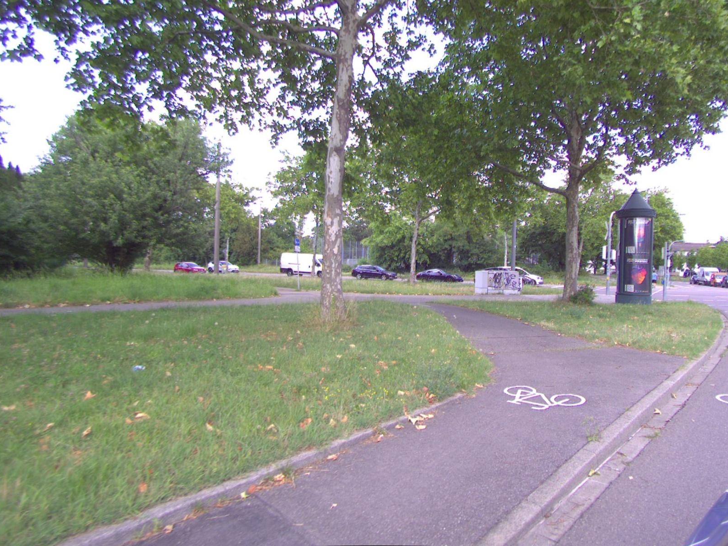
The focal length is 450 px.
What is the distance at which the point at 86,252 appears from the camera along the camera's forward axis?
2083 centimetres

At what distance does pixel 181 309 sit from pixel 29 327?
3.69 m

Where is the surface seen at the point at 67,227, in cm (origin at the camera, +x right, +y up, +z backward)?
(-1268, 187, -1972)

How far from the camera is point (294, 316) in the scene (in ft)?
34.5

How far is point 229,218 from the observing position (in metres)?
44.4

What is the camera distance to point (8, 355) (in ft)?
19.3

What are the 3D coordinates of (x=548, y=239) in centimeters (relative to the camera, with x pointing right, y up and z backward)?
(2774, 485, -6705)

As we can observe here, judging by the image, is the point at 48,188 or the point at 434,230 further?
the point at 434,230

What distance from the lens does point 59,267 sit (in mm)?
23353

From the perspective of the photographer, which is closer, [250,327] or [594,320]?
[250,327]

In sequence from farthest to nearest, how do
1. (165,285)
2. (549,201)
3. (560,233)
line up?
(560,233), (549,201), (165,285)

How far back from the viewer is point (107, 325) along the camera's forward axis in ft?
28.2

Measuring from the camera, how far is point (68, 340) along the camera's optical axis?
22.5 ft

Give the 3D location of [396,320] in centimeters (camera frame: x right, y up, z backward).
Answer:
(75, -104, -1025)

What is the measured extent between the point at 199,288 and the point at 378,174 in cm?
768

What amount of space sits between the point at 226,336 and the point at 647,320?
10.7 metres

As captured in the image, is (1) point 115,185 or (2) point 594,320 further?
(1) point 115,185

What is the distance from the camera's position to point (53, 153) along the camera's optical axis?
21.5 meters

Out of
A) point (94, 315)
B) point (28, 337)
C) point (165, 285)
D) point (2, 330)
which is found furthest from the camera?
point (165, 285)

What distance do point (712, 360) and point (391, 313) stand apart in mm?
7090

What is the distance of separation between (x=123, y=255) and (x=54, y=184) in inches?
166

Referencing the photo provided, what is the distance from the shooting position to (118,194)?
20.5 meters

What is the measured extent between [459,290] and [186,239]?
15722 mm
